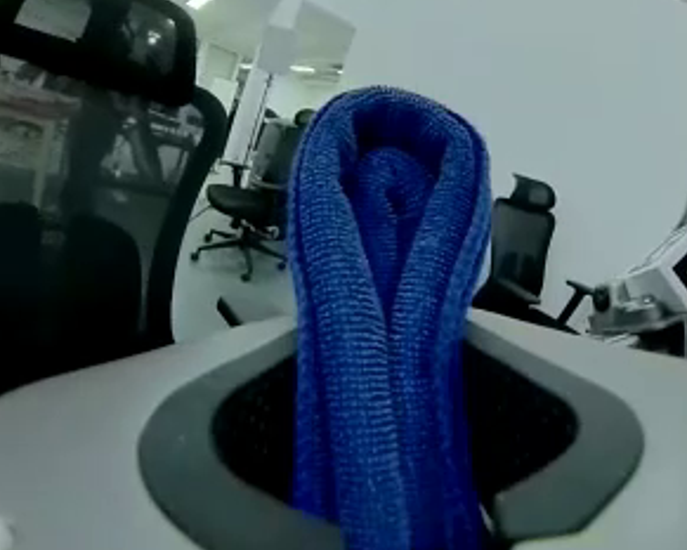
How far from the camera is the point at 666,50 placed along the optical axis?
3.939 ft

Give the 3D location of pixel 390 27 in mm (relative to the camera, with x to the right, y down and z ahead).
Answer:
(436, -2388, 2859)

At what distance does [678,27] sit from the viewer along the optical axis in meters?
1.107

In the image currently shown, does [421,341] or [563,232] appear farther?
[563,232]

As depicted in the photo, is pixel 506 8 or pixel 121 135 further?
pixel 506 8

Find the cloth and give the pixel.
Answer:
(385, 305)

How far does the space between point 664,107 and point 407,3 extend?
2.551 metres

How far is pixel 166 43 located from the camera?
46.5cm

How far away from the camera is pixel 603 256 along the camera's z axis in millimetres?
1691

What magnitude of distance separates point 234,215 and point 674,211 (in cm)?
250.7

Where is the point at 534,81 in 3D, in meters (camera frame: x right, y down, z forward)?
(1.250, -1.178, 1.845)

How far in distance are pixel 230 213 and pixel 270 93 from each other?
1357 millimetres

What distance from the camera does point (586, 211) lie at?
173.2cm

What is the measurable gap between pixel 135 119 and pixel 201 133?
12.2 cm

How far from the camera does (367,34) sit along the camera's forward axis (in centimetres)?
315.6

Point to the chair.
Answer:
(48, 182)

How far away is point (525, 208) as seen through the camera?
1795mm

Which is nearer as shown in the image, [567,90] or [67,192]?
[67,192]

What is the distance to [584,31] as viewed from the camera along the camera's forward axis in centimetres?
152.7
